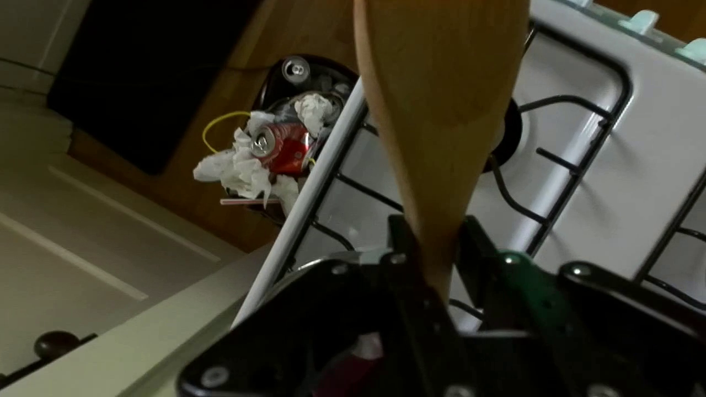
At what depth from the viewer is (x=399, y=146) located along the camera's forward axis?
13.4cm

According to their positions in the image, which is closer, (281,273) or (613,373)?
(613,373)

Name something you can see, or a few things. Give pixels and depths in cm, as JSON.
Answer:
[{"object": "full bin", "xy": [281, 144], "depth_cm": 67.9}]

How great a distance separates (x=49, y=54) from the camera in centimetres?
135.3

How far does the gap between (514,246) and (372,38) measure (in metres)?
0.377

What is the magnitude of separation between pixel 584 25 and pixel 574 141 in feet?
0.380

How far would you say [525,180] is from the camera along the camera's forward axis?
44.0 cm

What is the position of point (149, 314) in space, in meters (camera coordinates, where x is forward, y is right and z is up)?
(0.648, -0.331, -0.183)

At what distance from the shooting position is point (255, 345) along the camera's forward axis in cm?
9.0

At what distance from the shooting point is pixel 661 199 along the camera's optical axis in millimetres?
411

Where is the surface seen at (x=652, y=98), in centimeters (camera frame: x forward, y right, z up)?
(40.5, 29.6, 10.2)

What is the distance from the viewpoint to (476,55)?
128 millimetres

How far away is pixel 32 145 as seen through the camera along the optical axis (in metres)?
1.349

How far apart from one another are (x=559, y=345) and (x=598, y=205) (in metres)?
0.398

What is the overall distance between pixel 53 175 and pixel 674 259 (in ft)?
5.119

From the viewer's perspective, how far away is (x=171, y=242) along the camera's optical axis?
1.241 meters

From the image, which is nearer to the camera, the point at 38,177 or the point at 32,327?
the point at 32,327

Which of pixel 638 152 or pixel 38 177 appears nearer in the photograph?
pixel 638 152
